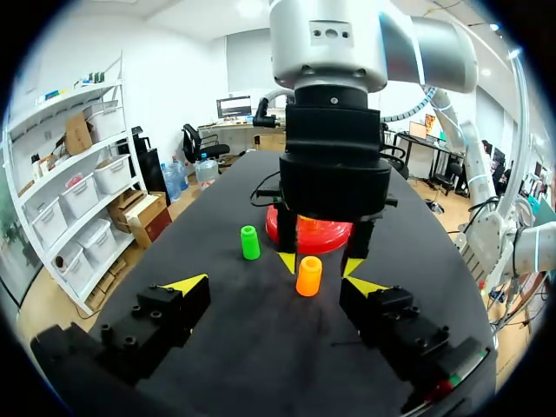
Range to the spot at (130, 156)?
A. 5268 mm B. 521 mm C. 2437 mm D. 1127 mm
D.
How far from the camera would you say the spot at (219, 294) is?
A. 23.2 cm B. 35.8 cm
A.
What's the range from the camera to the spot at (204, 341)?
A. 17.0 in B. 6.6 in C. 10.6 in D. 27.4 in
B.
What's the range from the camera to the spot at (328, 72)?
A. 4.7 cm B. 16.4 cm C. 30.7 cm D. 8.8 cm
D.
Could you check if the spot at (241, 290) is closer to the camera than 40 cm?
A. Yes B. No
A.
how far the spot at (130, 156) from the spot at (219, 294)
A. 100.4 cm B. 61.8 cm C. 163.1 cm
C.
